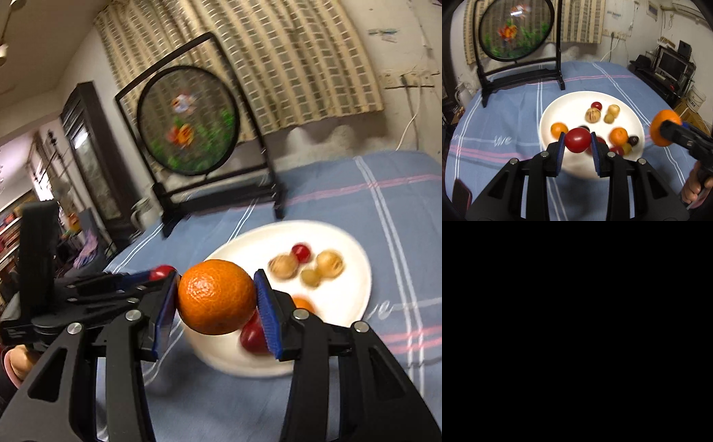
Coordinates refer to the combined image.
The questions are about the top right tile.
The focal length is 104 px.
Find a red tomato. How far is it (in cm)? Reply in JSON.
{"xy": [577, 142], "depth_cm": 10.2}
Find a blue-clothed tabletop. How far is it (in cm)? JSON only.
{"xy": [509, 119], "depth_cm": 25.4}
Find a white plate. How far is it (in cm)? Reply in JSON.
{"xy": [570, 103], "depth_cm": 30.3}
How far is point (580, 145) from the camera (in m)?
0.102
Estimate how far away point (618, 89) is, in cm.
39.4
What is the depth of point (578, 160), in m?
0.191
